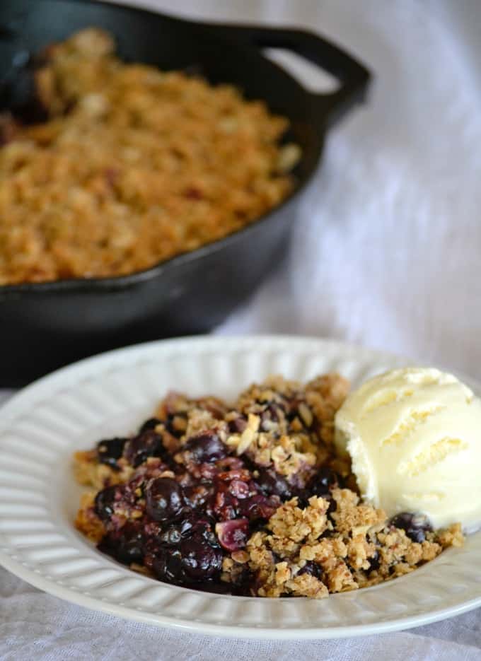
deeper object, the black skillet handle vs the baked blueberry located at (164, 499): black skillet handle
